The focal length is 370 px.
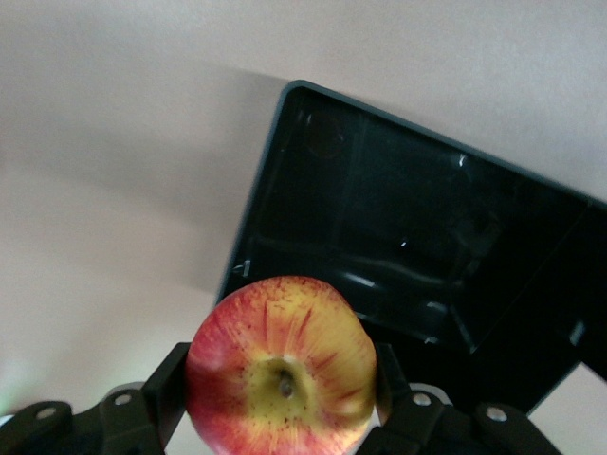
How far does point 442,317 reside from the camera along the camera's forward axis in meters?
0.428

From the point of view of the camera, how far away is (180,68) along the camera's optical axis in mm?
332

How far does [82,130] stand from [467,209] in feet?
1.288

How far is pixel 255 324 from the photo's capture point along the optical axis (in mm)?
126

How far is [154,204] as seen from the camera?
39.3 cm

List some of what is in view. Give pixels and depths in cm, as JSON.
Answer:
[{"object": "small streaky red-yellow apple", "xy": [283, 341], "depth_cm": 12.3}]

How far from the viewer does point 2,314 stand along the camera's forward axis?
0.478m

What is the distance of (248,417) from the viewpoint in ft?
0.402

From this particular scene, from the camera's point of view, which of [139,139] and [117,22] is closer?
[117,22]

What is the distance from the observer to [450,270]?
0.401 metres

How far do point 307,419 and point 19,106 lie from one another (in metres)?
0.410

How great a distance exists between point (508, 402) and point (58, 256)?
1.745 feet

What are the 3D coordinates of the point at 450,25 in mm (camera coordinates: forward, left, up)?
(301, -119, 171)

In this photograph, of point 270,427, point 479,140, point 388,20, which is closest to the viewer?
point 270,427

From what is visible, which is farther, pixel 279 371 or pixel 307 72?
pixel 307 72

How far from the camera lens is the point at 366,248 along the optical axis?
1.301 feet

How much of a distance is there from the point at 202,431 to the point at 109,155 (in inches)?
12.98

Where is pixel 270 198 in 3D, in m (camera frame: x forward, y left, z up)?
(0.379, 0.037, 0.034)
